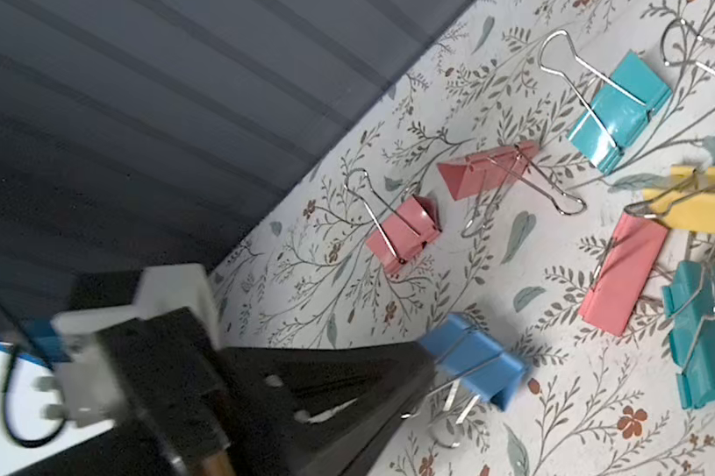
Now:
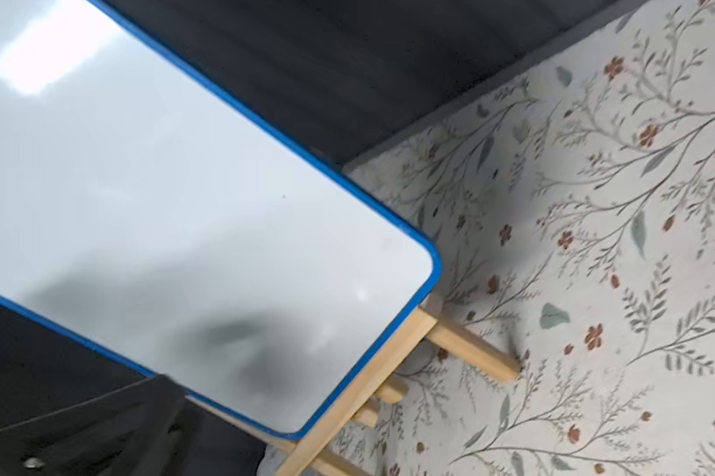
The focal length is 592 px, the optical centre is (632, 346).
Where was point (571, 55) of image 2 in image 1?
[280, 210]
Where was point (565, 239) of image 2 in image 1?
hidden
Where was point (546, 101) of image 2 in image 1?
[265, 252]
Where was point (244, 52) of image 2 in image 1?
out of view
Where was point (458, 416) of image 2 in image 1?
out of view
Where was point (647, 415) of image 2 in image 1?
out of view
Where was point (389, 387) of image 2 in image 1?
out of view
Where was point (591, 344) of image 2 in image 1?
hidden
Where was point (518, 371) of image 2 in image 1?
out of view
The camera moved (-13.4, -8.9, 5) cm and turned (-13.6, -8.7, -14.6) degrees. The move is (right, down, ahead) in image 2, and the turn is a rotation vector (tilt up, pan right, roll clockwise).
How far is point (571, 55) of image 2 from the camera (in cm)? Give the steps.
Same point in image 1: (280, 210)
Lens distortion: small, but non-square pixels can throw off triangulation
Estimated depth ≈ 47.3 cm
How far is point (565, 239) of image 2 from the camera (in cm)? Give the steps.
Same point in image 1: hidden, so can't triangulate
Estimated depth ≈ 42.8 cm
